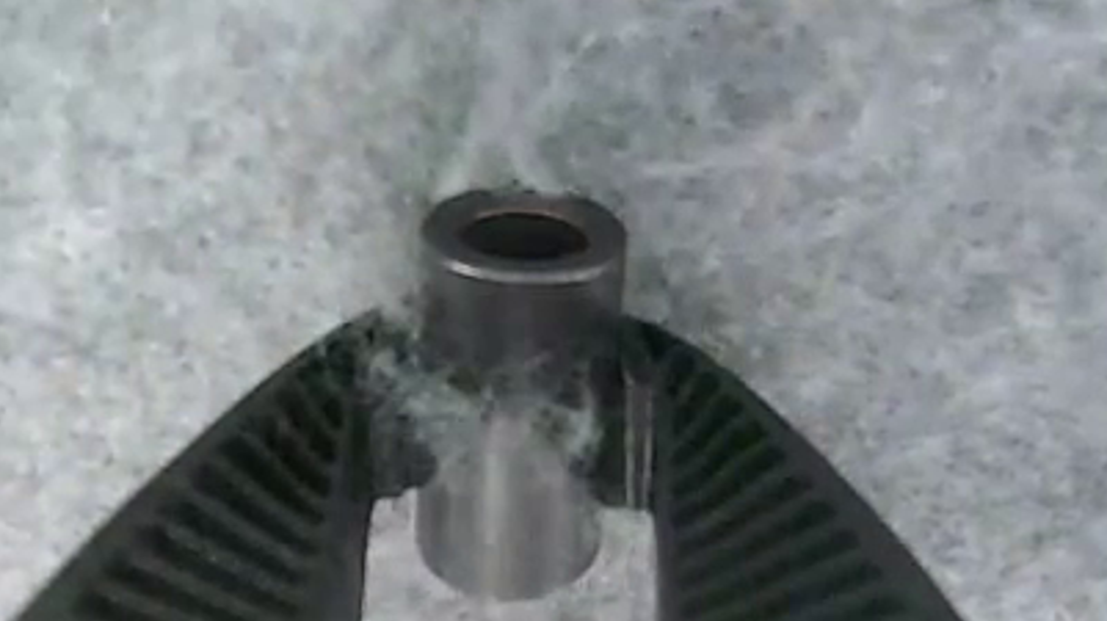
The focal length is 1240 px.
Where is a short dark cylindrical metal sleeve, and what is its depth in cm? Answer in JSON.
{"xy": [523, 269], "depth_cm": 10.1}
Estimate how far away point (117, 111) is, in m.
0.114
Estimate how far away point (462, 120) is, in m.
0.113
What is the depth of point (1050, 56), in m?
0.109
